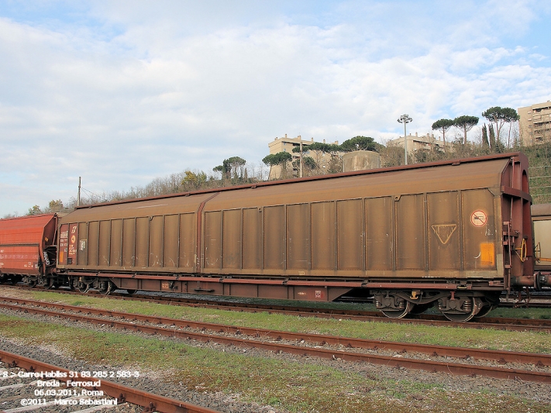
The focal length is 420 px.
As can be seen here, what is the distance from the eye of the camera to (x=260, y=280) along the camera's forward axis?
13440 mm

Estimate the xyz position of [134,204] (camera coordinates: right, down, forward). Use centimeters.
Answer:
(-613, -10, 1837)

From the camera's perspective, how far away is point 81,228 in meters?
19.6

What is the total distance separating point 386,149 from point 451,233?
3773 cm

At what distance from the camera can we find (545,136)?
39.0 metres

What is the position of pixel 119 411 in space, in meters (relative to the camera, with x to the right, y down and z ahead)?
(-2.06, 2.72, 5.60)

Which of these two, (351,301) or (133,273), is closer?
(351,301)

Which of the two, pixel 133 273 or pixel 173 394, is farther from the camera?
pixel 133 273

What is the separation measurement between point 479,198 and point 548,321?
3.75m

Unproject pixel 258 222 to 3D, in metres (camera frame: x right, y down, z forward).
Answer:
(-0.55, 0.53, 13.67)

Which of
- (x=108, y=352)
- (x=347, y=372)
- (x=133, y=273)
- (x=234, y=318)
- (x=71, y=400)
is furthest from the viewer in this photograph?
(x=133, y=273)

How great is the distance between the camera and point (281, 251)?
1303cm

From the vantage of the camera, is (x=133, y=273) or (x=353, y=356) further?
(x=133, y=273)

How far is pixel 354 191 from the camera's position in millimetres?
11881

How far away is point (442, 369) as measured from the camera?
7.06 m

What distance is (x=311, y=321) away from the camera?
454 inches

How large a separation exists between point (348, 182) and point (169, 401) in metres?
8.49

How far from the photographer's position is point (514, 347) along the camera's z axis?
27.6 feet

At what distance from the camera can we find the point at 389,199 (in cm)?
1116

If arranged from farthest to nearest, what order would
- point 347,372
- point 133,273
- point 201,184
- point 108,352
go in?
point 201,184 > point 133,273 > point 108,352 > point 347,372

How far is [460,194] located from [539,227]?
25.6 feet

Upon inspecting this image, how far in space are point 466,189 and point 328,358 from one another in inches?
208

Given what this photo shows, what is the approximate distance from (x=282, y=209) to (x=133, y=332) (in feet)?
18.0
